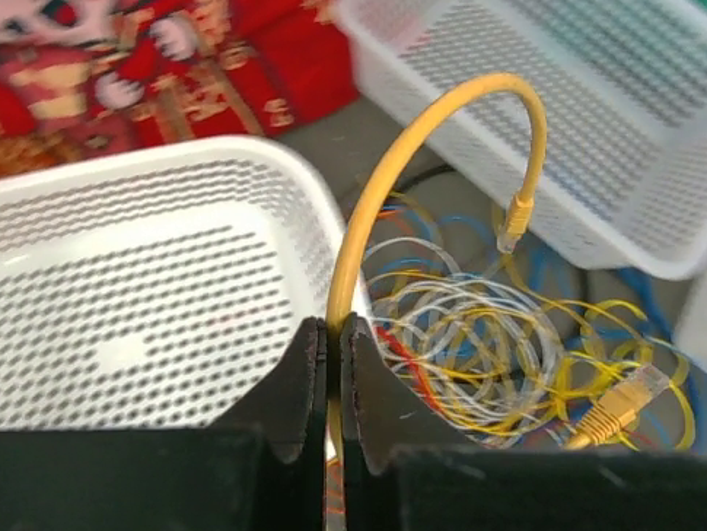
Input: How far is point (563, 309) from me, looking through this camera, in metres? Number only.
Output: 0.516
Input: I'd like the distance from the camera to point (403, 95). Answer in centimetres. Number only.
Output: 47.1
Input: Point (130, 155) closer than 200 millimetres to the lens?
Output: no
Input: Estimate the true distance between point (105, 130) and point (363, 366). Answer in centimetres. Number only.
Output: 39.5
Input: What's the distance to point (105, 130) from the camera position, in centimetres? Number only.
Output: 42.9
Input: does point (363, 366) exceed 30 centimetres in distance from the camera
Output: no
